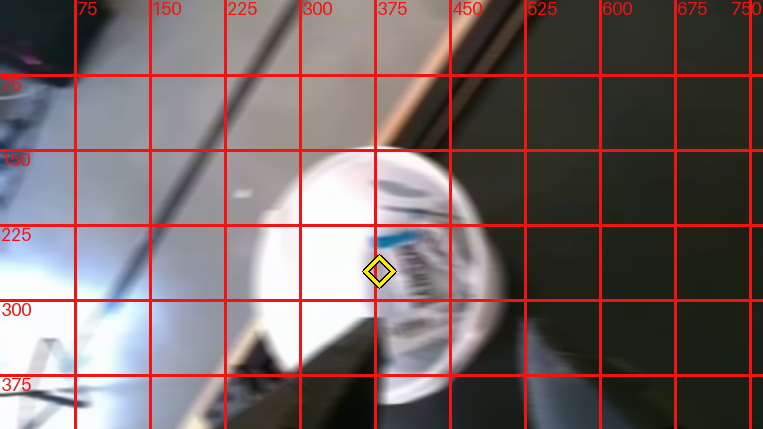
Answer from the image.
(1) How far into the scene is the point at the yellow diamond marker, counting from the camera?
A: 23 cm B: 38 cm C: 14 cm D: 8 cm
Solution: B
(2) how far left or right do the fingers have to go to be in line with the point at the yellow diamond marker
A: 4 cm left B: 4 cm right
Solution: A
